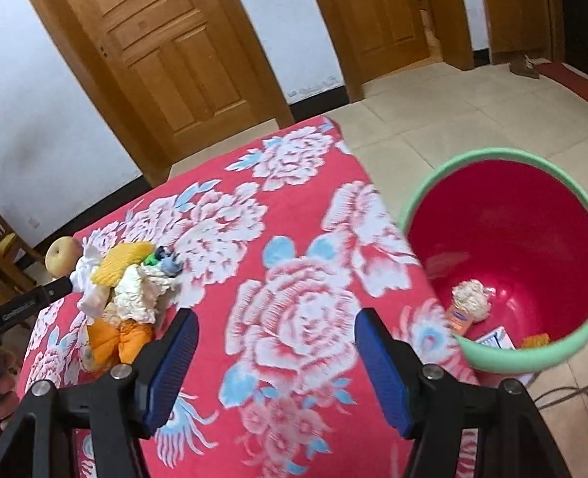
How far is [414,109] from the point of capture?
54.49 inches

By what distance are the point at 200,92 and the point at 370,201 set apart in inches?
66.80

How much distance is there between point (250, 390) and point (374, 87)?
1.915 m

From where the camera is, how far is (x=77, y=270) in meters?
0.318

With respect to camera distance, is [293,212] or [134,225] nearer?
[293,212]

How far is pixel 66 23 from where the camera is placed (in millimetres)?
944

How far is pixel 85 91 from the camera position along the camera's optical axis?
1211 mm

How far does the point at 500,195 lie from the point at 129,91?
1919mm

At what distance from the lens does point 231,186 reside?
38.5 cm

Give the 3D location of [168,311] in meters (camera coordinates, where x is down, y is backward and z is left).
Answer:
(0.072, -0.270, 0.123)

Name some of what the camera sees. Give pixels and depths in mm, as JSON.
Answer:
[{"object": "red bin", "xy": [502, 259], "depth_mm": 381}]

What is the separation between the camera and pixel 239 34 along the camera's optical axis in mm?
1240

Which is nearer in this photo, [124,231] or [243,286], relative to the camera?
[243,286]

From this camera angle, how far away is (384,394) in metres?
0.082

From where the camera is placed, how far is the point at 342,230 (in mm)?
269

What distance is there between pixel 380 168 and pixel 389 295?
3.445 ft

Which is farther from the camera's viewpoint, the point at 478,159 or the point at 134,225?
the point at 134,225

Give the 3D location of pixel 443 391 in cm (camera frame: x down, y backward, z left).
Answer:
(4.2, -6.7, -4.2)
